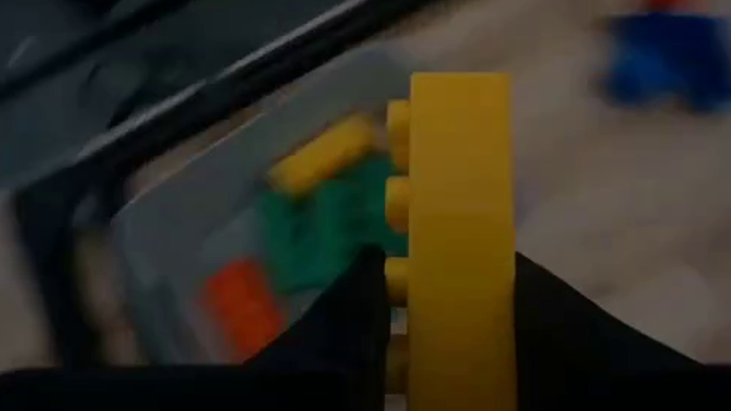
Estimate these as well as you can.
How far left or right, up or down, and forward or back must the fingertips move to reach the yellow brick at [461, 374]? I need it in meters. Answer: 0.001 m to the right, 0.005 m down, 0.027 m back
